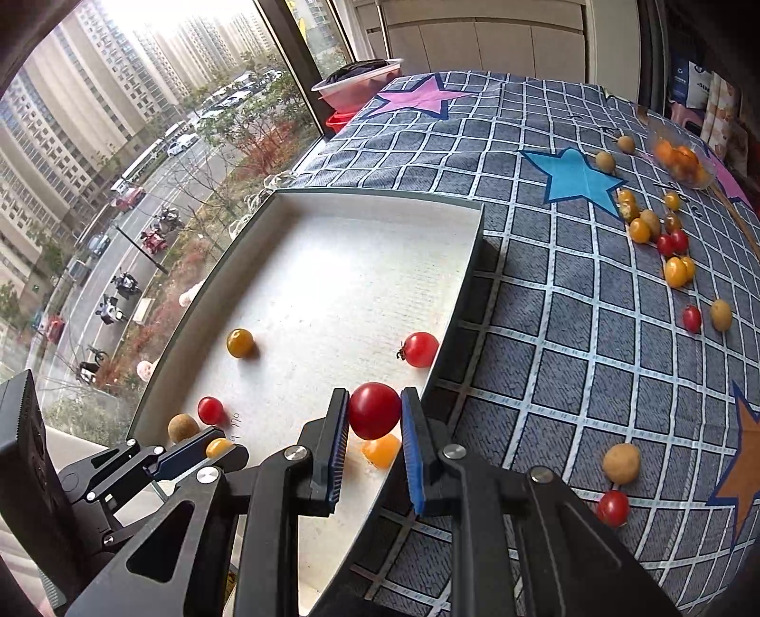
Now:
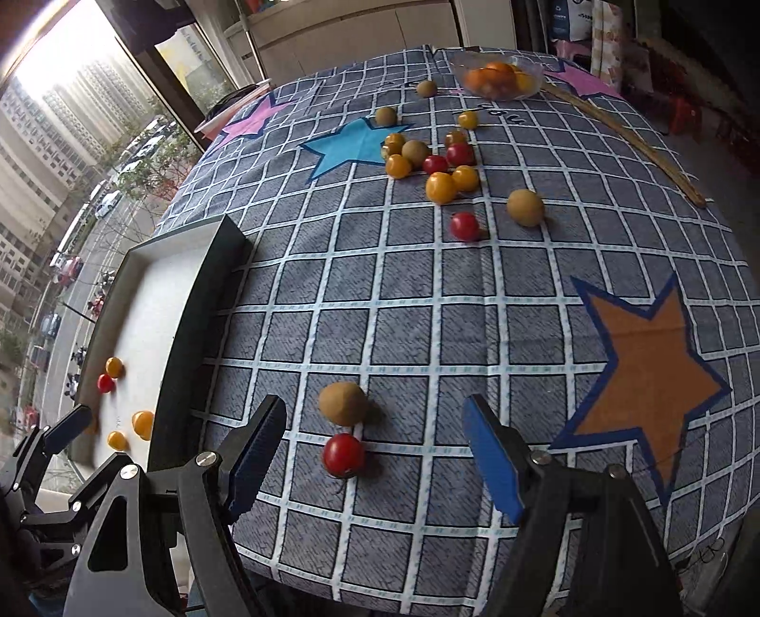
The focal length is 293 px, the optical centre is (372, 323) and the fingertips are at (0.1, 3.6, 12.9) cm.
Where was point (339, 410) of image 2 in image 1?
[631, 470]
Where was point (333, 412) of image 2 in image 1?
[625, 472]
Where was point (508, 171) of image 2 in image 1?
[703, 269]
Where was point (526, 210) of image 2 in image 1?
[724, 319]
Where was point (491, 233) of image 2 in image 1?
[701, 329]
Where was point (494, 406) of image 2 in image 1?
[691, 472]
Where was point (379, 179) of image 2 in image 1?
[620, 234]
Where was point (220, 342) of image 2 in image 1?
[468, 365]
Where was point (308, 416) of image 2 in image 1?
[579, 471]
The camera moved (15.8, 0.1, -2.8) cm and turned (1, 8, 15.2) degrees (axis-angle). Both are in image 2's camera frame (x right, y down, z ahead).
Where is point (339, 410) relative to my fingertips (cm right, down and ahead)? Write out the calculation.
Same point in image 1: (631, 470)
Lens distortion: too large to triangulate
Depth ~ 14.0 cm
Right of the camera ~ -1.7 cm
Down from the camera ~ 4.3 cm
Offset = (right, down, depth) - fingertips = (-1.7, 4.3, 14.0) - (0.1, 3.6, 12.9) = (-1.8, 0.7, 1.1) cm
Between the fingers? maybe
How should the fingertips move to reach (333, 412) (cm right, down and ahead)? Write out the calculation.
Same point in image 1: (625, 472)
Lens distortion: too large to triangulate
Depth ~ 14.2 cm
Right of the camera = (x - centre x) * depth / focal length = (333 - 372) * 14.2 / 293 = -1.9 cm
Down from the camera = (y - centre y) * depth / focal length = (412 - 323) * 14.2 / 293 = 4.3 cm
Offset = (right, down, depth) - fingertips = (-1.9, 4.3, 14.2) - (0.1, 3.6, 12.9) = (-2.0, 0.7, 1.3) cm
Between the fingers? maybe
